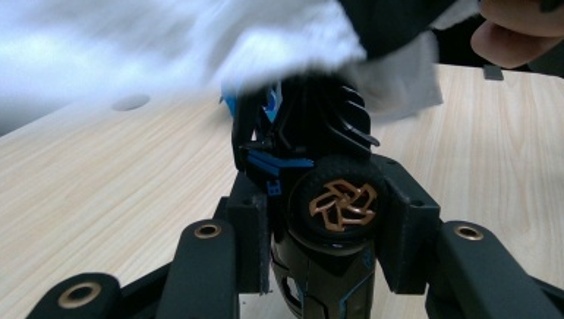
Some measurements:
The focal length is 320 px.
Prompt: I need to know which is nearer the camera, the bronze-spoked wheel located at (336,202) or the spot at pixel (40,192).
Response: the bronze-spoked wheel located at (336,202)

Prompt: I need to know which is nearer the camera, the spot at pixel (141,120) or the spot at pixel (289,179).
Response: the spot at pixel (289,179)

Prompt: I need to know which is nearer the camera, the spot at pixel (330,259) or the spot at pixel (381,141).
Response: the spot at pixel (330,259)

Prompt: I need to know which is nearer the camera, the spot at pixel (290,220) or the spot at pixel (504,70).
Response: the spot at pixel (290,220)

